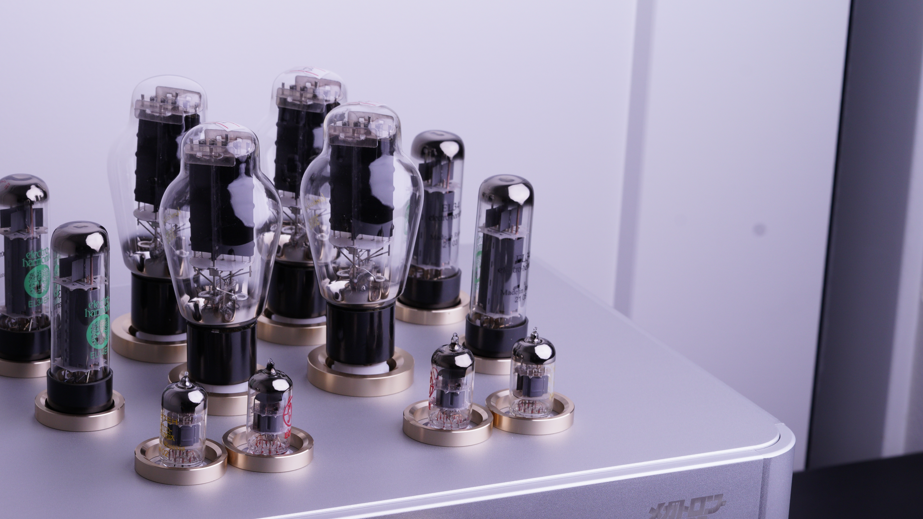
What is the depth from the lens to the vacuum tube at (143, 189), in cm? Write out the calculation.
Opposite edges: (164, 76), (138, 340)
True size across the view ~ 13.7 cm
Size in the image = sqrt((164 - 138)**2 + (340 - 76)**2) = 265 px
Focal length ~ 3470 px
Distance = focal length * true size / size in the image = 3470 * 13.7 / 265 = 179.4 cm
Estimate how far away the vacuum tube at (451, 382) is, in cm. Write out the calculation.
Opposite edges: (454, 335), (450, 430)
True size across the view ~ 4.8 cm
Size in the image = sqrt((454 - 450)**2 + (430 - 335)**2) = 95 px
Distance = focal length * true size / size in the image = 3470 * 4.8 / 95 = 175.3 cm
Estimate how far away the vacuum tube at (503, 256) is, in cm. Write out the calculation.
Opposite edges: (506, 173), (494, 359)
True size across the view ~ 9.6 cm
Size in the image = sqrt((506 - 494)**2 + (359 - 173)**2) = 186 px
Distance = focal length * true size / size in the image = 3470 * 9.6 / 186 = 179.1 cm
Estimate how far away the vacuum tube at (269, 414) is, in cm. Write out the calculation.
Opposite edges: (270, 361), (268, 455)
True size across the view ~ 4.6 cm
Size in the image = sqrt((270 - 268)**2 + (455 - 361)**2) = 94 px
Distance = focal length * true size / size in the image = 3470 * 4.6 / 94 = 169.8 cm
